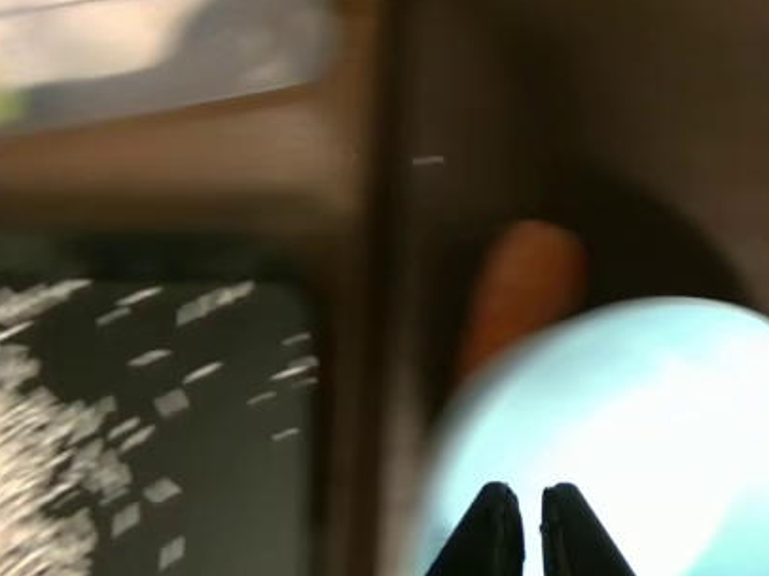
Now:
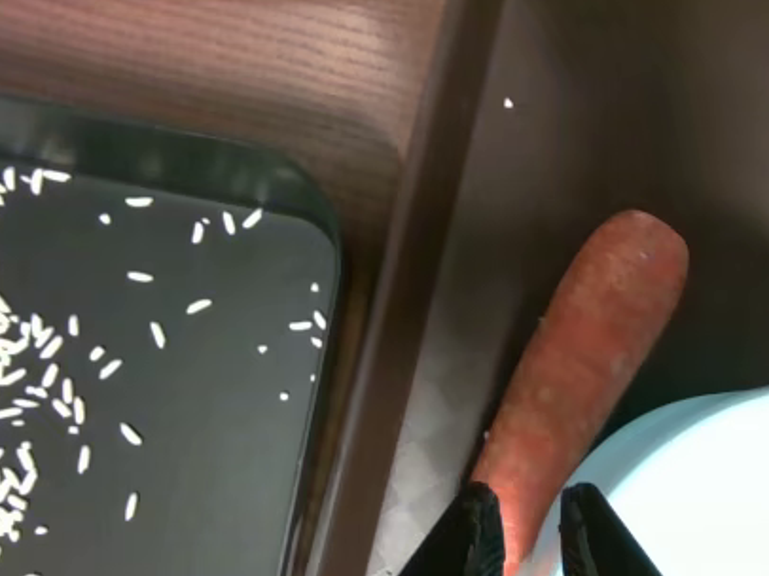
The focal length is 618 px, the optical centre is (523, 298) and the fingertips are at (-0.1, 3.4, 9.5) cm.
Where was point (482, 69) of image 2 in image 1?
[405, 135]
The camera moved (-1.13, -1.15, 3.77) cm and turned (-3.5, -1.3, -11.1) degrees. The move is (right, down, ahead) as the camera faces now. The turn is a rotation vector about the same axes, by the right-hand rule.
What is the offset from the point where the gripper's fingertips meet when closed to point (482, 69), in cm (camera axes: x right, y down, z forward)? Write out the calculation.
Match in image 1: (405, 135)
Lens distortion: small
Without the rotation = (405, 135) rotated by (3.5, 1.3, 11.1) degrees = (455, 76)
Shift in x = 455 - 482 = -27 px
Pixels from centre = 455 - 523 = -68 px
Depth = (focal length * move right - pixels from centre * move ahead) / shift = (618 * (-1.13) - (-68) * 3.77) / (-27) = (-698.34 - (-256.36)) / (-27) = -441.98 / (-27) = 16.4 cm
Right of the camera = (x - centre x) * depth / focal length = (482 - 523) * 16.4 / 618 = -1.1 cm
Down from the camera = (y - centre y) * depth / focal length = (69 - 298) * 16.4 / 618 = -6.1 cm
From the fingertips = (right, down, depth) - fingertips = (-1.1, -6.1, 16.4) - (-0.1, 3.4, 9.5) = (-1.0, -9.5, 6.9) cm
Between the fingers? no
